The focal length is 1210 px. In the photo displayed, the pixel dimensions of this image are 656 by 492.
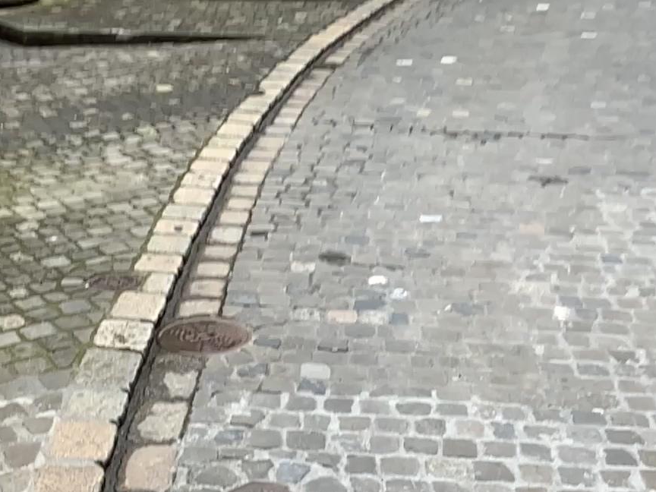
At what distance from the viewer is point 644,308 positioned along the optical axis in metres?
4.10

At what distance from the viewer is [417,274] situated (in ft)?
14.2

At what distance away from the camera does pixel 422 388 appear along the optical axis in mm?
3487

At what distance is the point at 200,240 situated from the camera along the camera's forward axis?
4558 millimetres

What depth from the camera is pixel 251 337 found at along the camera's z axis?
379 centimetres

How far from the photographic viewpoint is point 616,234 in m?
4.79

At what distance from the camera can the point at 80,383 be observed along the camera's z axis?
3.34 m
